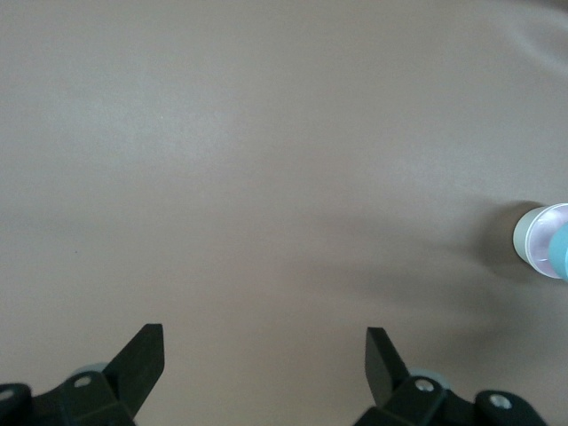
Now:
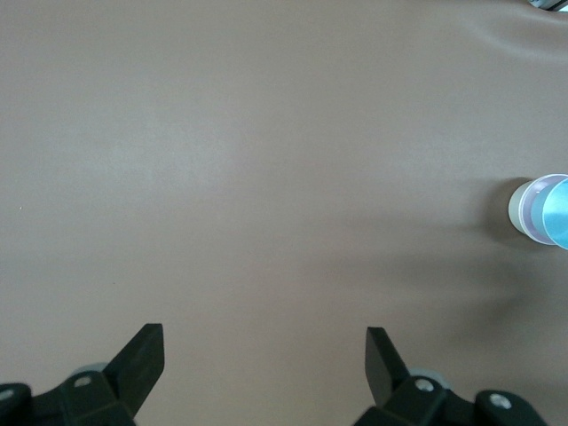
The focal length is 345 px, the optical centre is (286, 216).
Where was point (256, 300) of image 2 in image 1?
[230, 292]
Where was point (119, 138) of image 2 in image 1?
[102, 90]
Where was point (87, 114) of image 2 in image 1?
[68, 56]
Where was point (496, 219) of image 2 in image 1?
[497, 243]
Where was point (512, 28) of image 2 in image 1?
[552, 39]
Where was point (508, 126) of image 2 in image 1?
[528, 145]
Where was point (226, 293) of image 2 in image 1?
[199, 280]
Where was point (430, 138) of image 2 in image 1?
[445, 144]
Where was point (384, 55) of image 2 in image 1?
[410, 45]
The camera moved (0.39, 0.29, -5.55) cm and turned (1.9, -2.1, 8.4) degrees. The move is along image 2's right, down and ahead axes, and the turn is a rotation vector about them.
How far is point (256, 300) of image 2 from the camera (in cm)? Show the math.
In image 1: (230, 292)
Lens distortion: small
Without the rotation = (230, 292) rotated by (-1.9, 2.1, -8.4) degrees = (255, 310)
Parallax in y = 310 - 300 = 10 px
Pixels from centre = 310 - 216 = 94 px
Depth = (focal length × move down - pixels from centre × move ahead) / parallax = (345 × 0.29 - 94 × (-5.55)) / 10 = (100.05 - (-521.7)) / 10 = 621.75 / 10 = 62.2 cm
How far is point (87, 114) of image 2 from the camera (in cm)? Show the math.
In image 1: (68, 56)
Lens distortion: small
Without the rotation = (68, 56) rotated by (-1.9, 2.1, -8.4) degrees = (69, 104)
Parallax in x = 69 - 87 = -18 px
Pixels from centre = 69 - 286 = -217 px
Depth = (focal length × move right - pixels from centre × move ahead) / parallax = (345 × 0.39 - (-217) × (-5.55)) / (-18) = (134.55 - 1204.35) / (-18) = -1069.8 / (-18) = 59.4 cm
